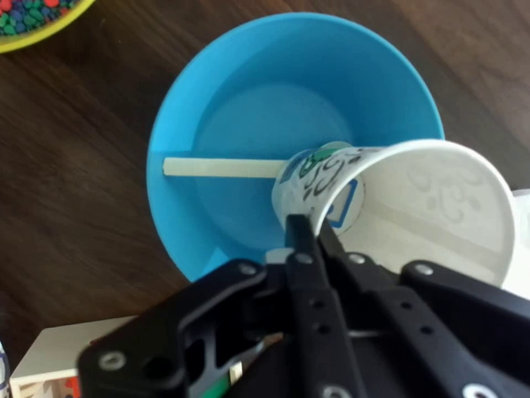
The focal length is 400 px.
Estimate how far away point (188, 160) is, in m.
0.228
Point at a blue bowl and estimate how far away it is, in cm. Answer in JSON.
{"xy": [299, 83], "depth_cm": 28.1}
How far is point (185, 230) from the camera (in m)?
0.248
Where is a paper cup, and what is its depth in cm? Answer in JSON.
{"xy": [412, 198], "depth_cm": 21.4}
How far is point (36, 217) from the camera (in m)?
0.277
